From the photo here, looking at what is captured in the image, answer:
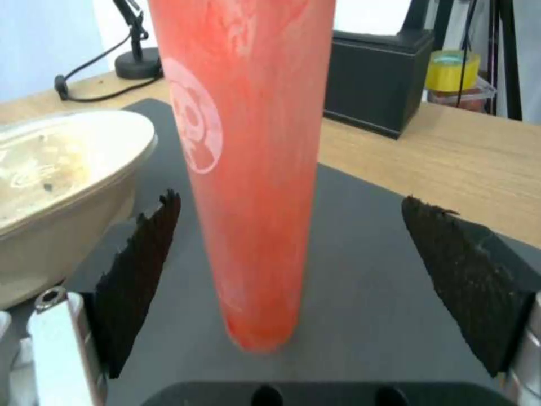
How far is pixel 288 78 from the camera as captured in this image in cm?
9.7

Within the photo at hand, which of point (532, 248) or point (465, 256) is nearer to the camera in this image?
point (465, 256)

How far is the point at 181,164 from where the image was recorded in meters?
0.348

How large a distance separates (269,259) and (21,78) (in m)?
1.058

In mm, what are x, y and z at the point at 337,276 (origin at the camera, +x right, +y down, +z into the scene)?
(54, 45, 221)

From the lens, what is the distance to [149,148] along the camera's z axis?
241mm

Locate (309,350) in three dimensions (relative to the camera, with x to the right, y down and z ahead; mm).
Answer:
(26, 73, 180)

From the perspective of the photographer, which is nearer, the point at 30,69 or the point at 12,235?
the point at 12,235

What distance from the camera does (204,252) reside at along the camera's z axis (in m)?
0.244

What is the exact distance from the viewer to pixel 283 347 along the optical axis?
18.2 cm

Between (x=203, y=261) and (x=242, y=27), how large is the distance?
18.0cm

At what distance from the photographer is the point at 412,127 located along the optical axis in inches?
15.99

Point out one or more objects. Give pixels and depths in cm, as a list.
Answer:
- cup (248, 170): 10.7 cm

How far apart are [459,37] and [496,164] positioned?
4.067ft

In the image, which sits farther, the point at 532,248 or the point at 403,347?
the point at 532,248

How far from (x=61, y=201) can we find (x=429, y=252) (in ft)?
0.690

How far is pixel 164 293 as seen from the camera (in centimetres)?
21.5

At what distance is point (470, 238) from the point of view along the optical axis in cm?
9.0
